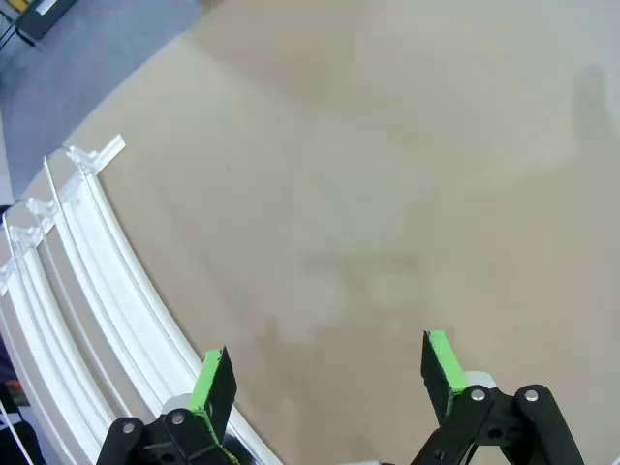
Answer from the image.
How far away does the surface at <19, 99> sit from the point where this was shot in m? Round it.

1.40 m.

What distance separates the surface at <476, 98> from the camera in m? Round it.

0.25 m.

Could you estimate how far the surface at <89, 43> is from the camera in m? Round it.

1.34 m.

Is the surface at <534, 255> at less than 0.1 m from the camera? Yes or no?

No.

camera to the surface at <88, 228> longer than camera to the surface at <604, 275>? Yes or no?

Yes.

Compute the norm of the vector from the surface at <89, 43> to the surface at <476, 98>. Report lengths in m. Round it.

1.88 m.

